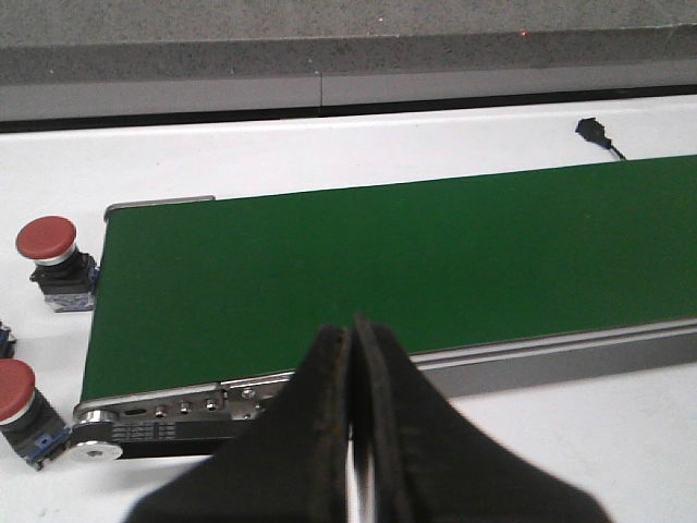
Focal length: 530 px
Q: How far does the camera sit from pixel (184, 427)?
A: ~301 mm
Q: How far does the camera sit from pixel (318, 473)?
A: ~64 mm
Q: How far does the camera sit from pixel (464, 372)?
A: ~352 mm
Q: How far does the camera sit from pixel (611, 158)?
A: ~559 mm
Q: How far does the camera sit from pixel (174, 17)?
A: ~517 mm
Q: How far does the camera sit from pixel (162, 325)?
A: ~332 mm
